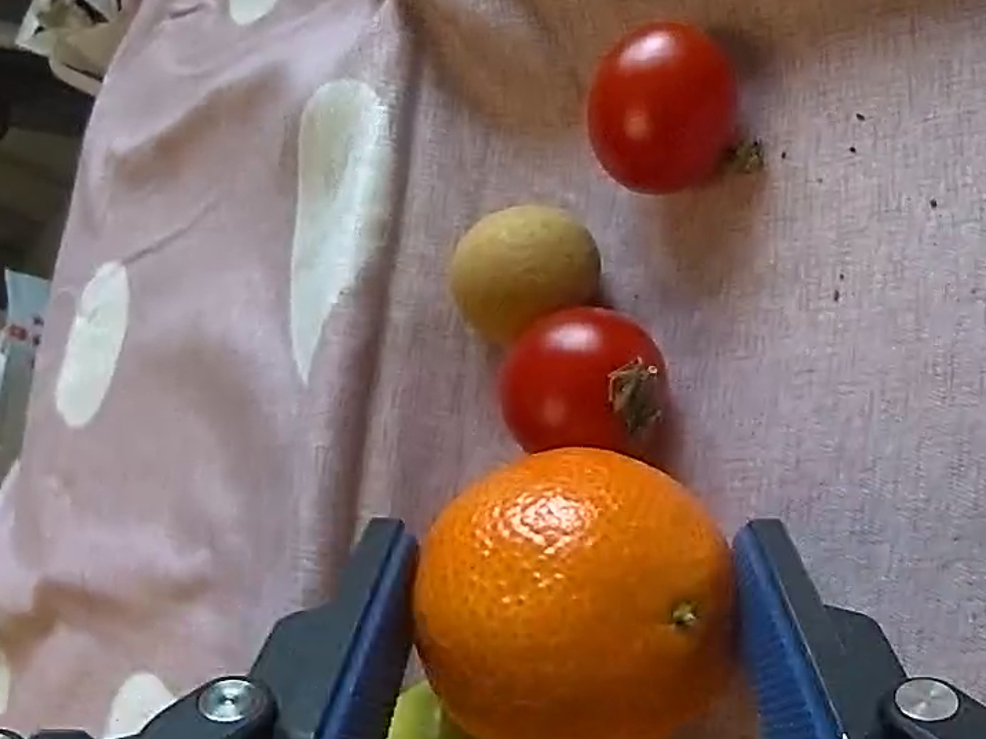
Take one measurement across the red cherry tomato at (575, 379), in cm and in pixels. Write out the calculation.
Real span ≈ 2.8 cm
Edge pixels: (497, 379), (664, 381)
Span in the image = √((664 − 497)² + (381 − 379)²) = 167 px
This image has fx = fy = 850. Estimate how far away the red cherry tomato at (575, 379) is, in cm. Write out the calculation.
Depth = focal length × real span / span in the image = 850 × 2.8 / 167 = 14.3 cm
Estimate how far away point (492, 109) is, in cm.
17.8
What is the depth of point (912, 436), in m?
0.115
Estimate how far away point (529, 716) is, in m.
0.096
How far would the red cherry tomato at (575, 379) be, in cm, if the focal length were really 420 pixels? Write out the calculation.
Depth = focal length × real span / span in the image = 420 × 2.8 / 167 = 7.0 cm
